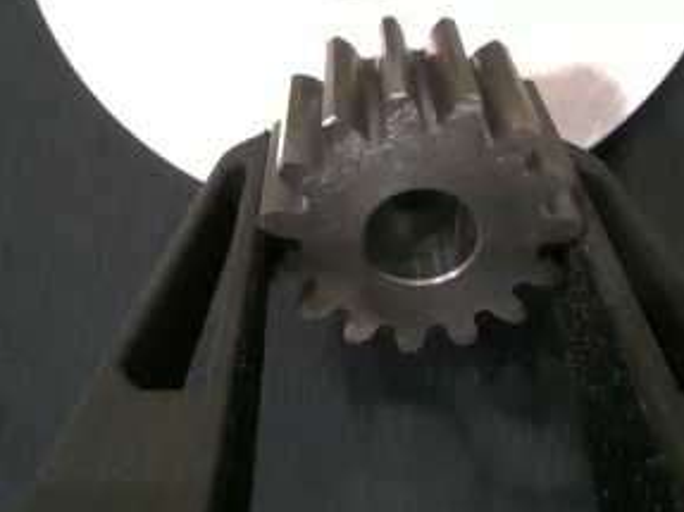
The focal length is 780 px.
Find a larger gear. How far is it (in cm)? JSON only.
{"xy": [401, 234], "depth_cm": 10.9}
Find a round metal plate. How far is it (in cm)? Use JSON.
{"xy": [189, 20], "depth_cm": 14.7}
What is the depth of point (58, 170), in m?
0.158
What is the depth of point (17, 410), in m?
0.162
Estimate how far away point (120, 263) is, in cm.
15.9
